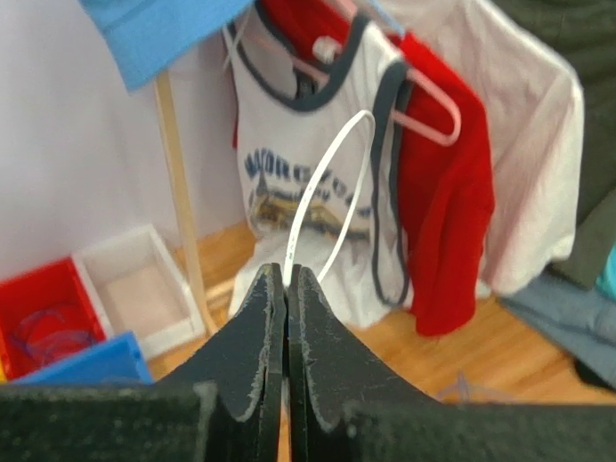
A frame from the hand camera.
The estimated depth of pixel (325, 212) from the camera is 27.5 in.
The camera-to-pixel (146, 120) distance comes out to 29.2 in.
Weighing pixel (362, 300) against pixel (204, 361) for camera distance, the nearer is pixel (204, 361).
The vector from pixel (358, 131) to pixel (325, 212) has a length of 7.1 in.
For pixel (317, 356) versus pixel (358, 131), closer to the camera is pixel (317, 356).
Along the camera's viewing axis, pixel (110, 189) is 30.6 in out.
